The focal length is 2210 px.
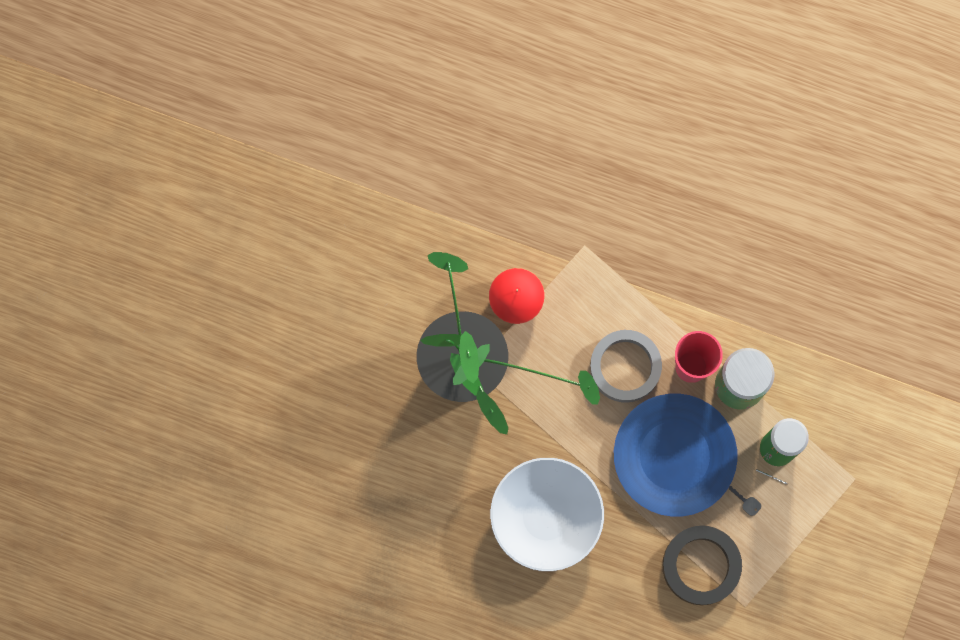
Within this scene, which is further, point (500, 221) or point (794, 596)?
point (500, 221)

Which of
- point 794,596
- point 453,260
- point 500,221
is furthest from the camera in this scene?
point 500,221

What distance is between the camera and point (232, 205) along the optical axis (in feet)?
10.807

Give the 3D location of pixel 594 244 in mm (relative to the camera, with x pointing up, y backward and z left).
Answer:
(143, -4172, -216)

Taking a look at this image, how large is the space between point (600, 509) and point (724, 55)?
1.358 m

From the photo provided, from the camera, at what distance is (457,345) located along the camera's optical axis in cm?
305.4

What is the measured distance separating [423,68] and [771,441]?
4.619 ft

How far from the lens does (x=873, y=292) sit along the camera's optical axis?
4.155 metres

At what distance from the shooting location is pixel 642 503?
3196mm

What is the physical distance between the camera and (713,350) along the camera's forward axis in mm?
3179

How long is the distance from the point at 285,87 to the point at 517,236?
0.531 meters

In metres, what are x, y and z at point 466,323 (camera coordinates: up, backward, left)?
(-0.005, -3.141, 0.019)

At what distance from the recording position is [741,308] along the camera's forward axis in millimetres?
4150

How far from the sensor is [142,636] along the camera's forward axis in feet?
10.427

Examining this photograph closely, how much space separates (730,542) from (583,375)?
0.353 meters

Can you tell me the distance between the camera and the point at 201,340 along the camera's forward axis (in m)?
3.257

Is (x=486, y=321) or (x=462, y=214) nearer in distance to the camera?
(x=486, y=321)
